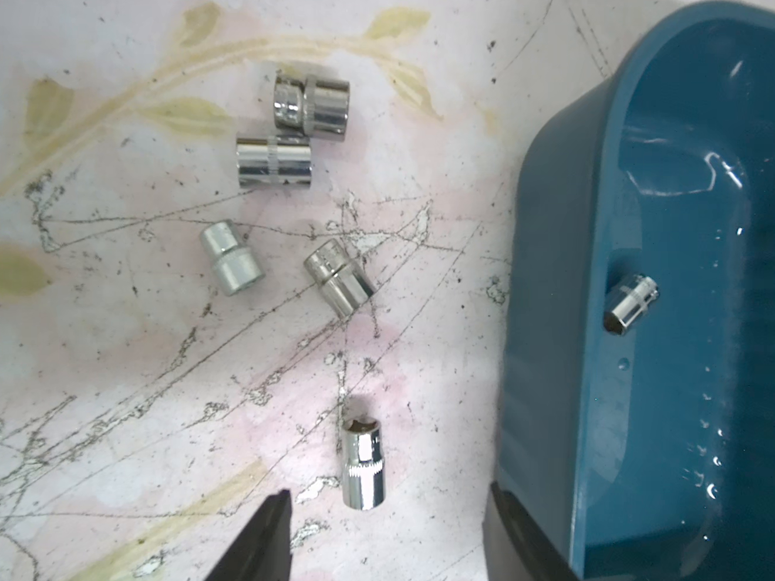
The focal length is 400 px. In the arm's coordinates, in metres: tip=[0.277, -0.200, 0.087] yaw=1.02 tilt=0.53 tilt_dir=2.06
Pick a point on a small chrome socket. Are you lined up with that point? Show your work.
Small chrome socket: pixel (239, 272)
Spot straight below the gripper: (344, 426)
Offset right in the image ~ -0.038 m
Offset up in the image ~ 0.056 m
Image right, in the arm's axes = (cos(yaw), sin(yaw)) = (cos(1.02), sin(1.02)) = (0.523, 0.852)
Image up, in the arm's axes = (-sin(yaw), cos(yaw)) = (-0.852, 0.523)
Move = offset right * image right + offset up * image up = -0.038 * (0.523, 0.852) + 0.056 * (-0.852, 0.523) = (-0.068, -0.003) m
New position = tip + move = (0.277, -0.200) + (-0.068, -0.003) = (0.209, -0.203) m
Length of the move = sqrt((-0.068)**2 + (-0.003)**2) = 0.068 m
Lined up (within 0.02 m)? 0.068 >= 0.02, so no
